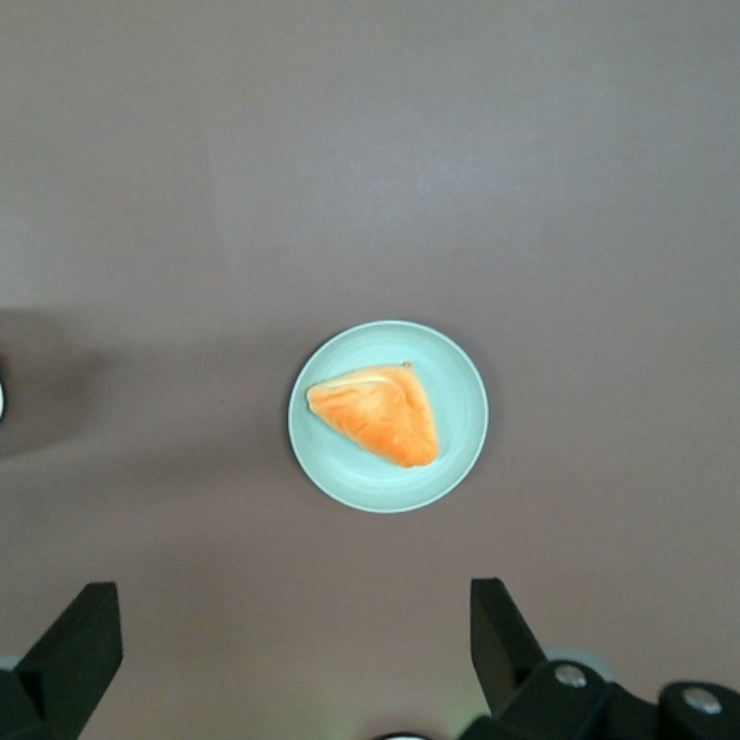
### Measure the width of the green plate from the image.
About 20.0 cm

### The green plate is how far from the camera?
About 61.4 cm

